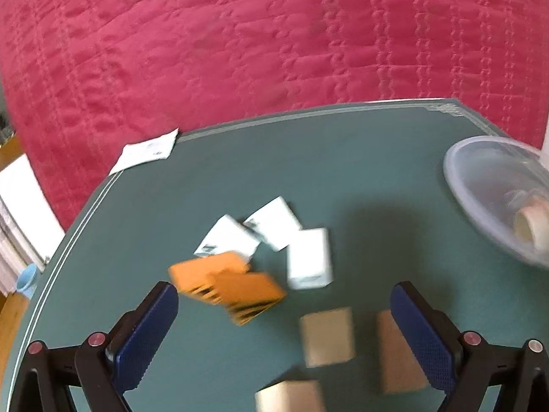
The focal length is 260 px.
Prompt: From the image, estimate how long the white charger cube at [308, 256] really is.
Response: 4.8 centimeters

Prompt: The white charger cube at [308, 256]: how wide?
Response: 3.2 centimeters

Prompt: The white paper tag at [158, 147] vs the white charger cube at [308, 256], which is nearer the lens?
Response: the white charger cube

